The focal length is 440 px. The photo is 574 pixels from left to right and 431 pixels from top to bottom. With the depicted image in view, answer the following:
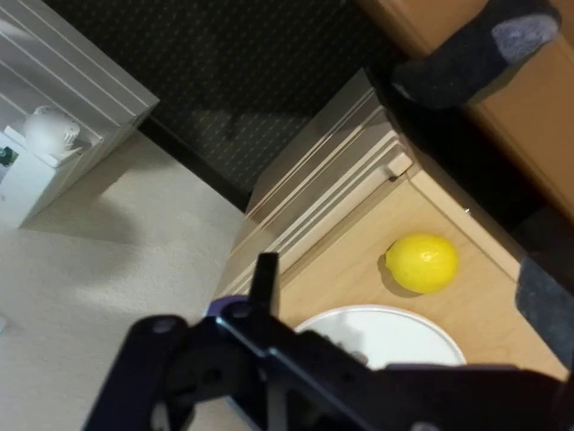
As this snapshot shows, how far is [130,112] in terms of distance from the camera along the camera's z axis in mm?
928

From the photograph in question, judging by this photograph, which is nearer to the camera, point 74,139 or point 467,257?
point 467,257

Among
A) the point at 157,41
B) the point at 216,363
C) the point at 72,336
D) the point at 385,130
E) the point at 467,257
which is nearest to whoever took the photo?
the point at 216,363

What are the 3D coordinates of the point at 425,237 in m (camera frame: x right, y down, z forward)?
(0.147, 0.023, 0.456)

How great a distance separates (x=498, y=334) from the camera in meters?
0.547

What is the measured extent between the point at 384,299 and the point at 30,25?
855 mm

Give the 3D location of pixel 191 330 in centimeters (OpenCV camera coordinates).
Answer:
(-2.5, 3.0, 11.6)

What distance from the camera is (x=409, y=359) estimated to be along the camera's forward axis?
1.874ft

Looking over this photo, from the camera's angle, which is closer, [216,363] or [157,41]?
[216,363]

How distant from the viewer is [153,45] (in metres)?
1.164

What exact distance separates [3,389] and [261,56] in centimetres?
90.8

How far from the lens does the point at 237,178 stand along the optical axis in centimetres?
131.8

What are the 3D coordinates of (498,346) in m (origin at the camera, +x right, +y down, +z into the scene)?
(0.278, 0.172, 0.555)

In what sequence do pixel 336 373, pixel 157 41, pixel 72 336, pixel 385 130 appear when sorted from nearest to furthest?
pixel 336 373 < pixel 385 130 < pixel 72 336 < pixel 157 41

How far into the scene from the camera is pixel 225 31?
113.2 centimetres

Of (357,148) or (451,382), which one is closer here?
(451,382)

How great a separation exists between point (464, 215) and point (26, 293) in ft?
1.953

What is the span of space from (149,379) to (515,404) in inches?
2.87

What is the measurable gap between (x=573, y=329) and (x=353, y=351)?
0.472 meters

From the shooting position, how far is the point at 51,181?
670 mm

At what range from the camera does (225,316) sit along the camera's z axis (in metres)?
0.114

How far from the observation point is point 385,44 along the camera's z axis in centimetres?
111.2

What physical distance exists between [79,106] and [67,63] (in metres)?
0.142
